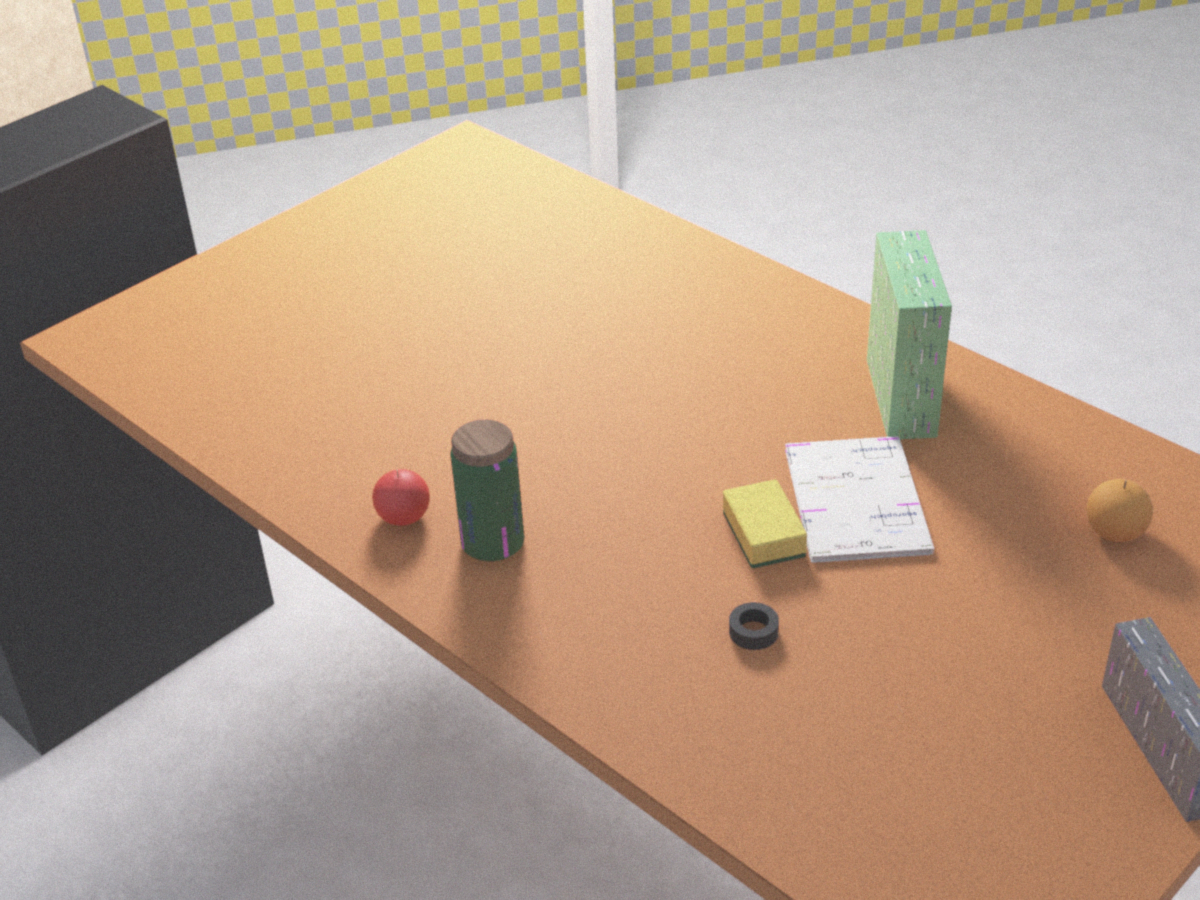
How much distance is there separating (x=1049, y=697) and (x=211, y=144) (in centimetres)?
327.0

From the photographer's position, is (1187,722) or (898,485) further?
(898,485)

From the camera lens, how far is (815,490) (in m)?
1.948

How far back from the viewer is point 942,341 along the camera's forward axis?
1939 millimetres

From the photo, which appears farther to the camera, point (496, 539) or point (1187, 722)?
point (496, 539)

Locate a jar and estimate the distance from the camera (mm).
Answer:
[487,490], 1816 mm

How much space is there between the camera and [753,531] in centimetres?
185.9

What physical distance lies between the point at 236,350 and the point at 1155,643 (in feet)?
4.009

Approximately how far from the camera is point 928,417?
2009mm

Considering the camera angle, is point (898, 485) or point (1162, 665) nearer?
point (1162, 665)

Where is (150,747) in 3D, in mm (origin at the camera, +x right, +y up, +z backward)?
(-756, -500, -2836)

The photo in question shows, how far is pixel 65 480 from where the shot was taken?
2.614 meters

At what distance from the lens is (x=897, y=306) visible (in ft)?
6.296

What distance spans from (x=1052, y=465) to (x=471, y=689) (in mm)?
1260

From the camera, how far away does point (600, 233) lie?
95.26 inches

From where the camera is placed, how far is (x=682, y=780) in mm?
1635

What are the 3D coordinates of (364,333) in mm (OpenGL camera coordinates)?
(-314, 155, -2246)

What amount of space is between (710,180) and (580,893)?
84.95 inches
